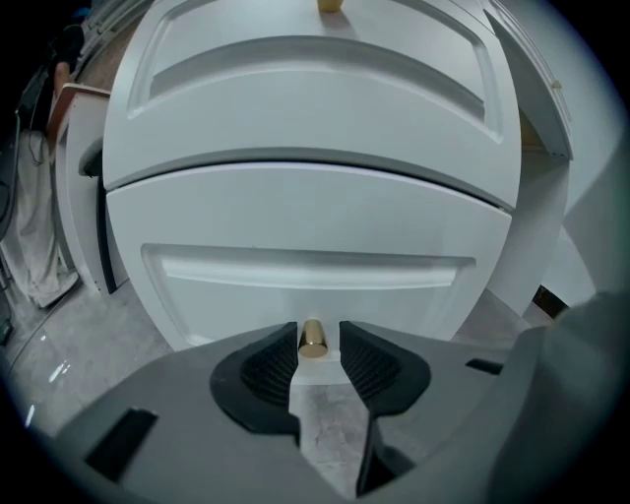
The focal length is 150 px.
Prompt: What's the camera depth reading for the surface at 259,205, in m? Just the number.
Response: 0.075

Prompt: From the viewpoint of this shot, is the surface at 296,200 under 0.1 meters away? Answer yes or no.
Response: Yes

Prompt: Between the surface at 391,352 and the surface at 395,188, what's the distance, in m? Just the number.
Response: 0.086

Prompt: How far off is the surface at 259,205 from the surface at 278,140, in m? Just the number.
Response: 0.034

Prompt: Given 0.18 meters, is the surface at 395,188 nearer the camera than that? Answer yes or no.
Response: Yes

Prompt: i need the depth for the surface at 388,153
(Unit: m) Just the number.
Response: 0.064

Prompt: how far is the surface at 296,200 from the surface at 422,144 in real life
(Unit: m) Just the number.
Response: 0.077

